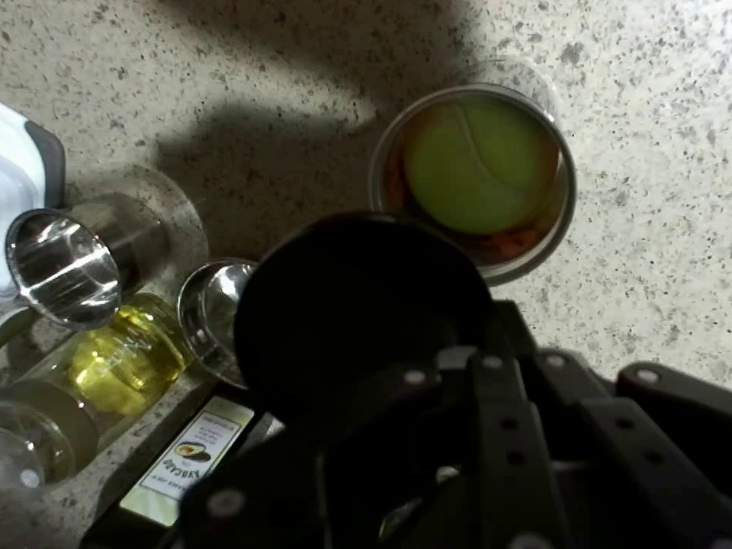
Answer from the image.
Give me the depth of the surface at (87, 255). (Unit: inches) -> Approximately 19.2 inches.
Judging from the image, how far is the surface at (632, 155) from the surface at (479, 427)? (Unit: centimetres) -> Approximately 34.4 centimetres.
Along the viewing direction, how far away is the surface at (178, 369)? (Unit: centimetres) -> Approximately 52.5 centimetres.
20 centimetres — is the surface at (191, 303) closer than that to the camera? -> No.
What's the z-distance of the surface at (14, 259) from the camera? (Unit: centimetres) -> Approximately 45.9 centimetres.
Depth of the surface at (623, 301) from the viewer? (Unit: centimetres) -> Approximately 41.9 centimetres.
